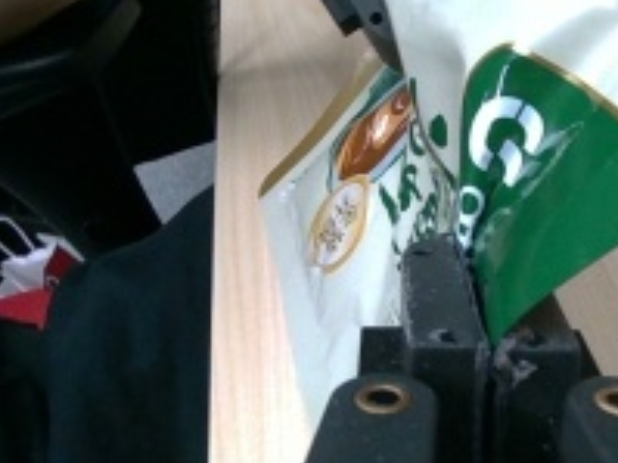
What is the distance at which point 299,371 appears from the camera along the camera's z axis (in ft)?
0.70

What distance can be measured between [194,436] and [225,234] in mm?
86

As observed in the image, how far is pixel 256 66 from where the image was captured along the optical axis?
378 mm

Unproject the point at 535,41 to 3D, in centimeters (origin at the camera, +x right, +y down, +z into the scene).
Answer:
(3.1, -2.6, 8.8)

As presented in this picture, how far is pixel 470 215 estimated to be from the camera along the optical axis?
102 millimetres

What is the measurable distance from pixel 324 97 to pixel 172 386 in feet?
0.49

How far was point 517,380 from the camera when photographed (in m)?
0.08

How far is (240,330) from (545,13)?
0.600 feet

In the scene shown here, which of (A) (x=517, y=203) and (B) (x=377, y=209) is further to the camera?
(B) (x=377, y=209)

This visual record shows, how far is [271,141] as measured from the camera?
32.1 centimetres

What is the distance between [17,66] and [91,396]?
0.18 m

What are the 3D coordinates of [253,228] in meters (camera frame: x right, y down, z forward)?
(-0.022, -0.001, 0.284)

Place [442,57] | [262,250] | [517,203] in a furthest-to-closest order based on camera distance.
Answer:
[262,250]
[442,57]
[517,203]

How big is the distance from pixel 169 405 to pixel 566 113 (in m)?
0.26

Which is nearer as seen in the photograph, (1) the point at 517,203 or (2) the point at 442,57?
(1) the point at 517,203

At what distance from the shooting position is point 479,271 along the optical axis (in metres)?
0.09

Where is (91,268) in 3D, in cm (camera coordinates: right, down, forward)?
(-12.0, 2.1, 39.5)

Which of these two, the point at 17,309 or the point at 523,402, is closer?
the point at 523,402

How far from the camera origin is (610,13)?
0.261ft

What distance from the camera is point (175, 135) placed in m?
1.46

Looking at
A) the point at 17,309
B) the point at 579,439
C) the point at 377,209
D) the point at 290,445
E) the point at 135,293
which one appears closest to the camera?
the point at 579,439

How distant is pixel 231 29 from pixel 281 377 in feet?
0.89

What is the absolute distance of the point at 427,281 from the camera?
95 millimetres
